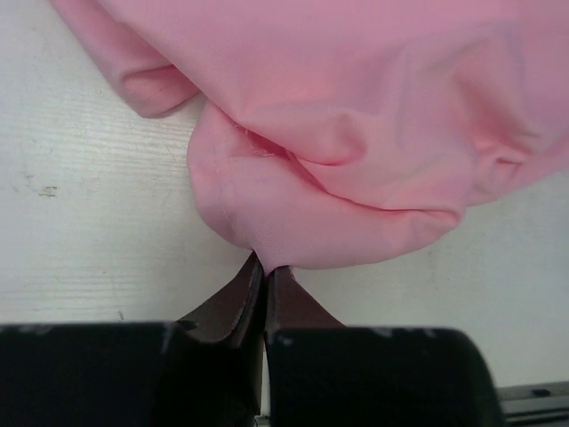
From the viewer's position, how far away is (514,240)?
27.0 centimetres

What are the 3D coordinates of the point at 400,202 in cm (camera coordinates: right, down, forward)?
(6.2, -0.8, 18.3)

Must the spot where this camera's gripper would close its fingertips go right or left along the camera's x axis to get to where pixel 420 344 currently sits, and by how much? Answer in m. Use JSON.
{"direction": "right", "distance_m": 0.018}

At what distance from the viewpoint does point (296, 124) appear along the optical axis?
0.16 metres

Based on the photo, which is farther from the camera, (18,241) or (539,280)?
(539,280)

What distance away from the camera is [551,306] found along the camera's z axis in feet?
0.93

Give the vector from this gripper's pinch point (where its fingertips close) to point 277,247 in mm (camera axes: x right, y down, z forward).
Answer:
(3, -3, 10)

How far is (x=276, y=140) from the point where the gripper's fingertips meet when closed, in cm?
5.7

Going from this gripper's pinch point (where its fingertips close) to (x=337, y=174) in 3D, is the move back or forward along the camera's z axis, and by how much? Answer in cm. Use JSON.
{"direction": "forward", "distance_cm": 2.3}

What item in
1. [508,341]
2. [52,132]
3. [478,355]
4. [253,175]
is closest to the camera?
[478,355]

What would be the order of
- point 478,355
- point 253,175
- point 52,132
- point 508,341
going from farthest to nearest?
1. point 508,341
2. point 52,132
3. point 253,175
4. point 478,355

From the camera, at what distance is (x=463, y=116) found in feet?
0.65

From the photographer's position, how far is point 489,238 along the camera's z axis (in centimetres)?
26.4

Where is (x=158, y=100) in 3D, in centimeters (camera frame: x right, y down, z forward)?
(-6.9, -6.6, 19.4)

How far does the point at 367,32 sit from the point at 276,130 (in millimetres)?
77

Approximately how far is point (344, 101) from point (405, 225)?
0.07 meters

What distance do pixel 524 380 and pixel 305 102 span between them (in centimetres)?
28.5

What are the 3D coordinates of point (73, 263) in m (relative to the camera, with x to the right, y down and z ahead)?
(-0.118, 0.026, 0.196)

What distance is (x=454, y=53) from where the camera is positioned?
0.18m

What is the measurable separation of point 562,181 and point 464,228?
3.95 inches

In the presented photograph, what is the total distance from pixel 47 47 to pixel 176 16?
84mm

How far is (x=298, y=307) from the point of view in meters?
0.09

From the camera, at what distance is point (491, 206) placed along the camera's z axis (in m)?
0.26

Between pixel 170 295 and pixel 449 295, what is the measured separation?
0.20 m

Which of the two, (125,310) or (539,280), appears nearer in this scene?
(125,310)

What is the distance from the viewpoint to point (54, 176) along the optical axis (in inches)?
7.53

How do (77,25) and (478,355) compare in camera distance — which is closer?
(478,355)
